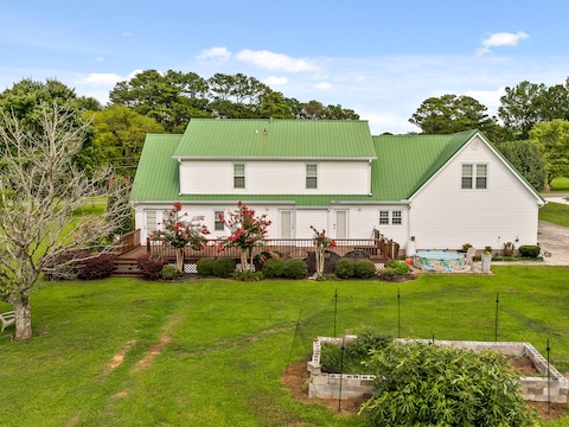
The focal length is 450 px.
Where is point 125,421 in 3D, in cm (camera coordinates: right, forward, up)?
(-334, 967, -438)

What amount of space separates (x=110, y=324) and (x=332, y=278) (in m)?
10.0

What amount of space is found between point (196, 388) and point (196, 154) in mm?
18176

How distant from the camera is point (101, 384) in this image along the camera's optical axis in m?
11.3

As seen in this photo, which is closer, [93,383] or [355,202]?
[93,383]

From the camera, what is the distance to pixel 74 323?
1592cm

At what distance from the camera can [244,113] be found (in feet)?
243

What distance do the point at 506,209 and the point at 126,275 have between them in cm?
2134

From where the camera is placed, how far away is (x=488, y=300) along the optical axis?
58.6 feet

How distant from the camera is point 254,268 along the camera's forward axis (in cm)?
2280

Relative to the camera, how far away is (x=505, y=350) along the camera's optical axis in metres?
12.3

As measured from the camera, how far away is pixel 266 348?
13406 millimetres

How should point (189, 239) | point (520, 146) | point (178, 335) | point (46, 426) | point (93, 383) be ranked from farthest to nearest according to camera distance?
point (520, 146)
point (189, 239)
point (178, 335)
point (93, 383)
point (46, 426)

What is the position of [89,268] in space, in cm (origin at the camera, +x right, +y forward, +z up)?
(-923, 2194, -262)

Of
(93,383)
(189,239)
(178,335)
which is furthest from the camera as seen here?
(189,239)

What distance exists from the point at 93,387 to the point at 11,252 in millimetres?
5329

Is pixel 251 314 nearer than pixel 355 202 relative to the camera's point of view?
Yes

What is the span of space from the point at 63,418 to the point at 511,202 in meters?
24.3

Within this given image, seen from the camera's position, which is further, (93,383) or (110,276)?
(110,276)

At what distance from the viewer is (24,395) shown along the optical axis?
10889mm

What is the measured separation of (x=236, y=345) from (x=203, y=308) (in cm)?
411

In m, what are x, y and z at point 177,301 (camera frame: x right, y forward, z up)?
(-4.31, 18.42, -3.57)

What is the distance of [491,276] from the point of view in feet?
71.0
